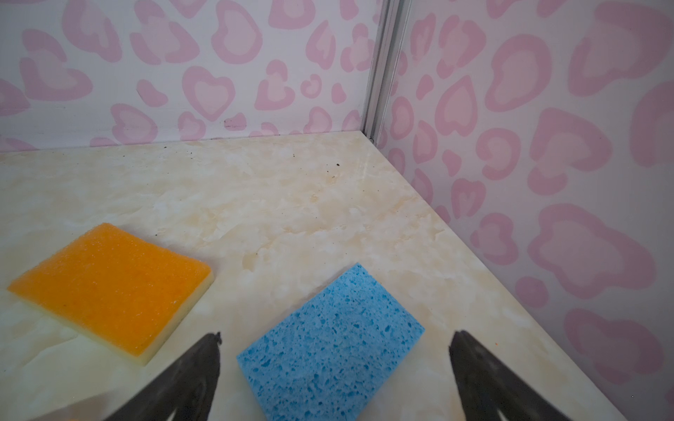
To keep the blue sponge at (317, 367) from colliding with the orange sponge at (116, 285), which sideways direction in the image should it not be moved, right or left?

left

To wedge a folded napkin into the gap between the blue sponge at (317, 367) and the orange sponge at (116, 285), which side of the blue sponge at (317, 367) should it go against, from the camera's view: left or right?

left

